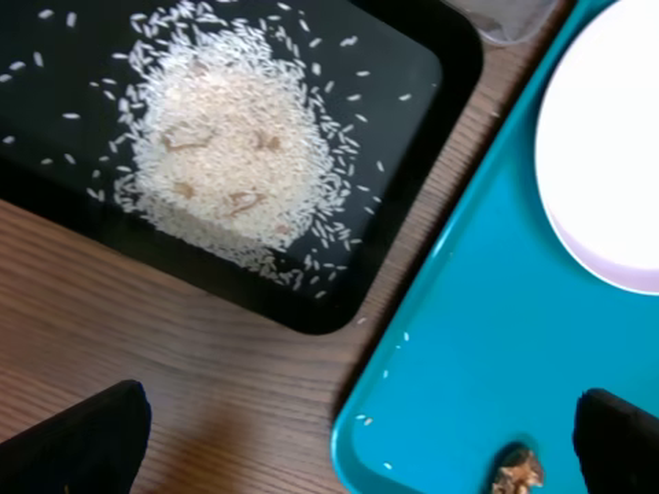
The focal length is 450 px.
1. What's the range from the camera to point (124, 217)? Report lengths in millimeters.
Roughly 269 mm.
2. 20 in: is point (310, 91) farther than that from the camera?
no
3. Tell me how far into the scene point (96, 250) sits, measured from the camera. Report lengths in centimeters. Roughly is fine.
Point (96, 250) sits about 28 cm away.
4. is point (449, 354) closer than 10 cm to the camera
no
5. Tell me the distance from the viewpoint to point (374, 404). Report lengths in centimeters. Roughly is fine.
It's 30 cm away.
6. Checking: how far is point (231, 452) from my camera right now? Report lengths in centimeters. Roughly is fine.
About 30 cm.
